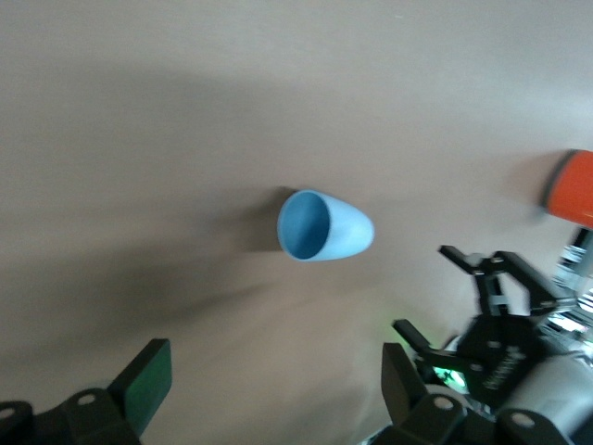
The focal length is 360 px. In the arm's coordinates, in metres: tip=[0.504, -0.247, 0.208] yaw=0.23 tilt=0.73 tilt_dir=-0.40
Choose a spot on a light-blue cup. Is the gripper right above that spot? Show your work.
Light-blue cup: at (321, 227)
Going straight down, the gripper lands at: (143, 206)
Offset right in the picture: about 0.193 m
Offset up in the picture: about -0.078 m
Picture right, in the arm's axes = (cos(yaw), sin(yaw)) = (cos(0.23), sin(0.23)) = (0.974, 0.228)
Picture up, in the arm's axes = (-sin(yaw), cos(yaw)) = (-0.228, 0.974)
Move = offset right * picture right + offset up * picture up = 0.193 * (0.974, 0.228) + (-0.078) * (-0.228, 0.974) = (0.206, -0.032) m
Target = tip + move = (0.504, -0.247) + (0.206, -0.032) = (0.710, -0.279) m
Length of the move = sqrt(0.206^2 + (-0.032)^2) = 0.208 m
Lined up (within 0.02 m)? 0.208 >= 0.02, so no
